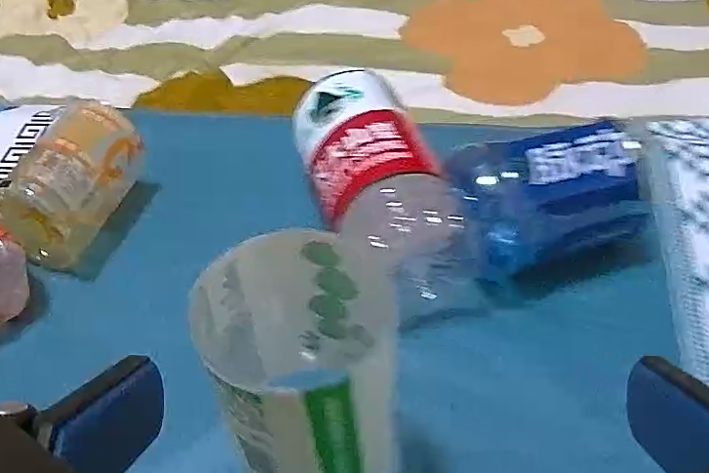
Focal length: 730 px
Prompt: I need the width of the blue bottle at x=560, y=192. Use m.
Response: ~0.058 m

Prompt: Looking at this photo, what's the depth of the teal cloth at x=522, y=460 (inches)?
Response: ~11.1 in

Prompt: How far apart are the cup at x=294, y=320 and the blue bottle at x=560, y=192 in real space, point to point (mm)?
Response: ~149 mm

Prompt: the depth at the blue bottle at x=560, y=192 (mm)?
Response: ~319 mm

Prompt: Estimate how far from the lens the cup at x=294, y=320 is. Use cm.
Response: ~22.2 cm

